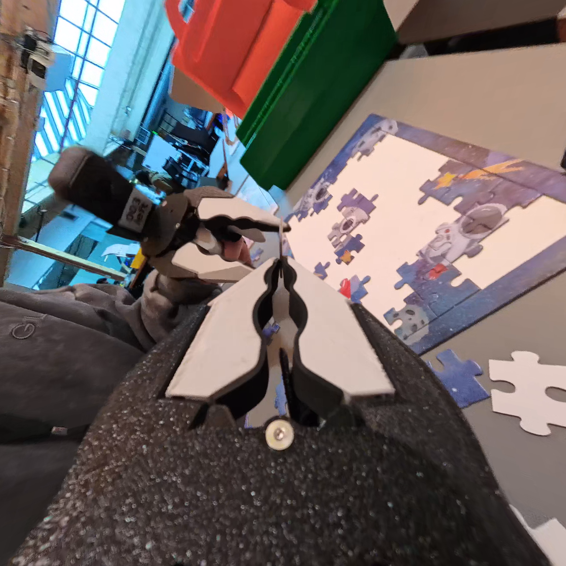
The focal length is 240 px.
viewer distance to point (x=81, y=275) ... 4.75 m.
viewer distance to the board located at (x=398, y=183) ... 0.25 m.
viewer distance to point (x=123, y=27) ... 4.26 m.
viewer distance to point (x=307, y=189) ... 0.39 m.
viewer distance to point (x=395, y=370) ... 0.07 m.
